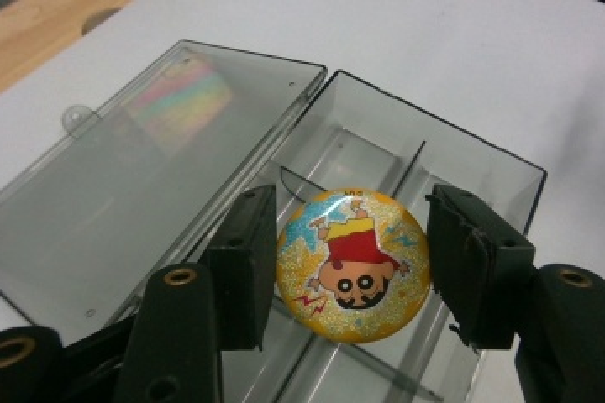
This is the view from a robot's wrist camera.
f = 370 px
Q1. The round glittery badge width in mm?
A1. 37 millimeters

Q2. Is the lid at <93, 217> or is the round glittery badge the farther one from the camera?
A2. the lid

